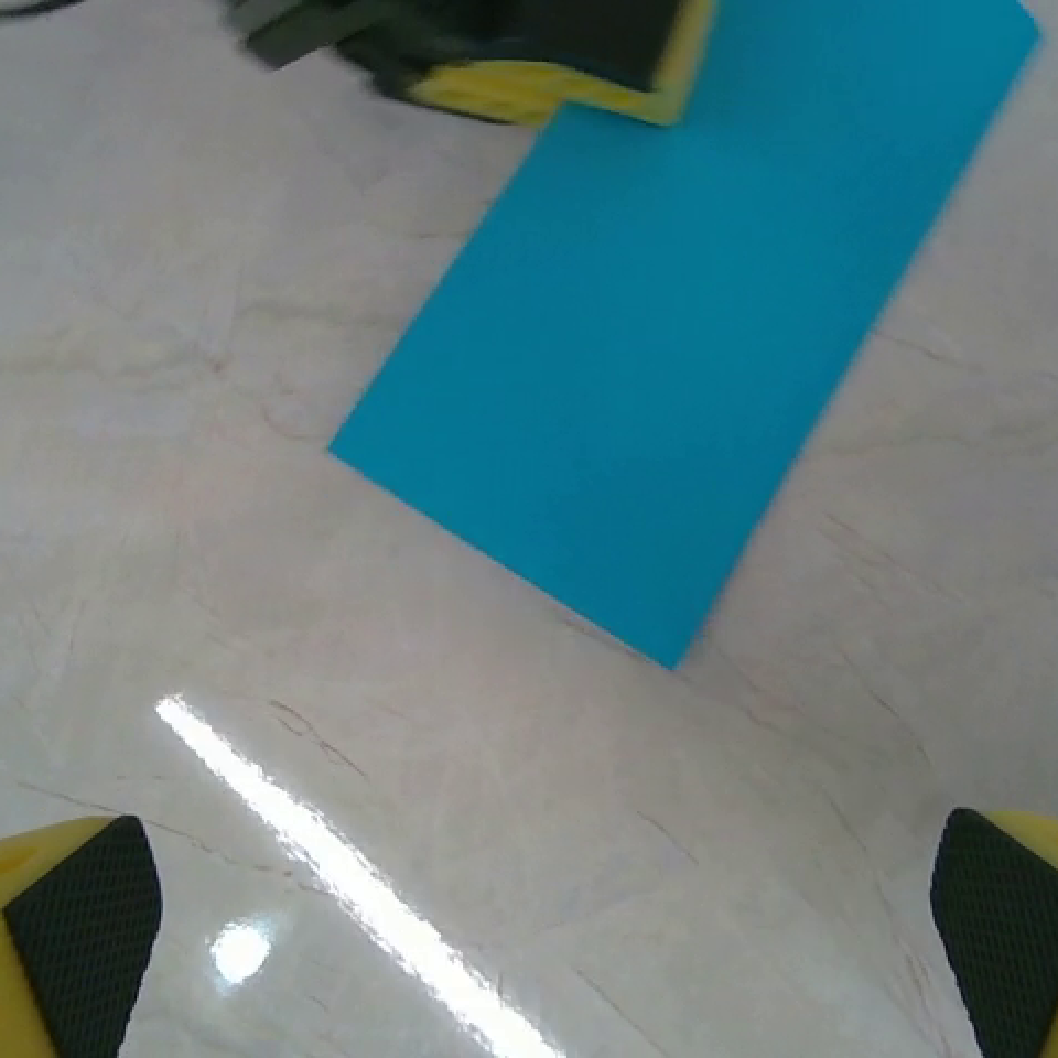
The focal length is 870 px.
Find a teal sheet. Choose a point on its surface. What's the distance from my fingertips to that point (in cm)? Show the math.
Where the fingertips would meet: at (543, 858), depth ≈ 9.3 cm
Teal sheet: at (600, 397), depth ≈ 20.6 cm
Ahead = object depth − fingertip depth = 20.6 − 9.3 = 11.3 cm
Right of the fingertips ≈ 1.5 cm
Down from the fingertips ≈ -6.7 cm
Distance = √(ahead² + right² + down²) = √(11.3² + 1.5² + (-6.7)²) = 13.2 cm
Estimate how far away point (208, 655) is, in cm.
23.0
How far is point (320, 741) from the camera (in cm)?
22.1
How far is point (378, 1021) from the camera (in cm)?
20.6
